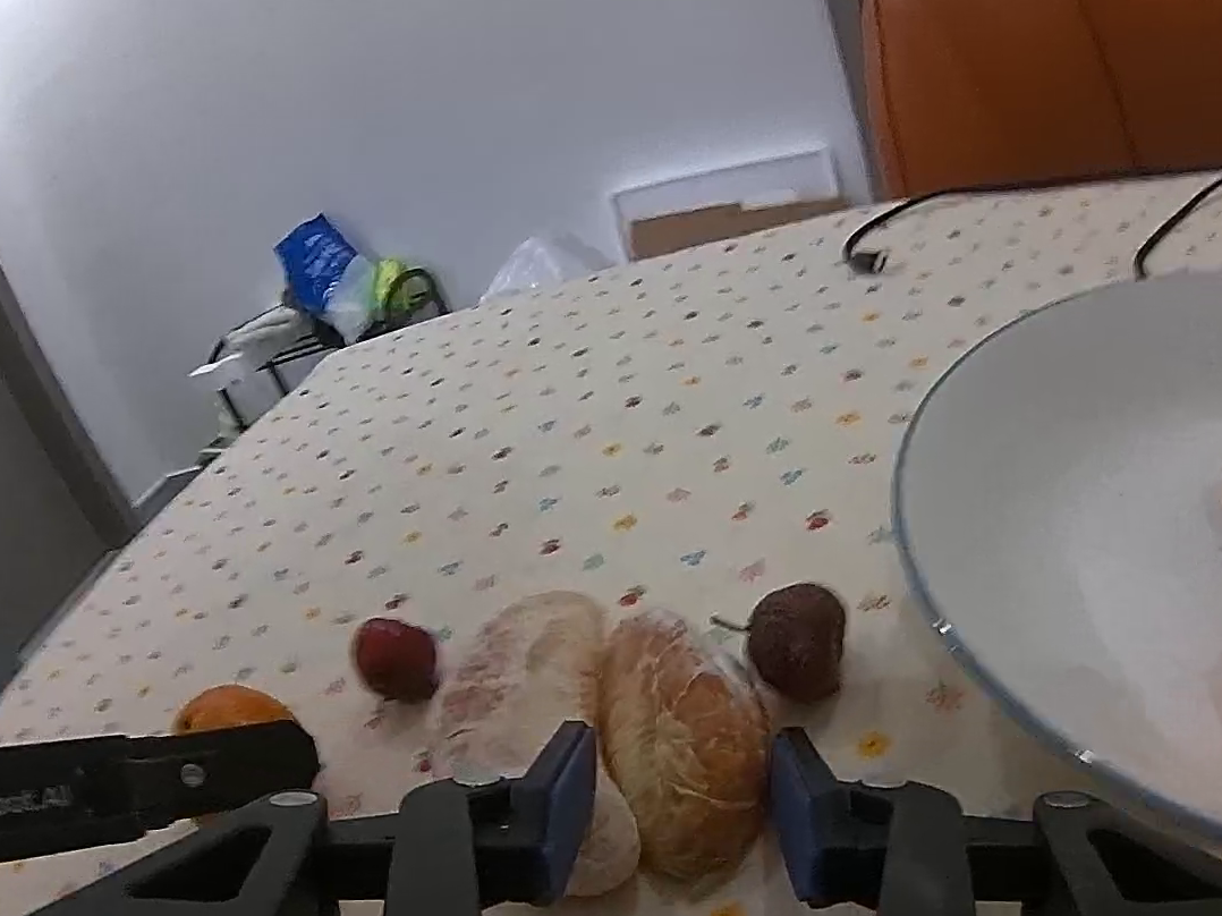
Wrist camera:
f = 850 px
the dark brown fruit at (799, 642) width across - 22 millimeters
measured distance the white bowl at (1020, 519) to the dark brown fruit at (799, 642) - 61 millimeters
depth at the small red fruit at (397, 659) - 218 millimeters
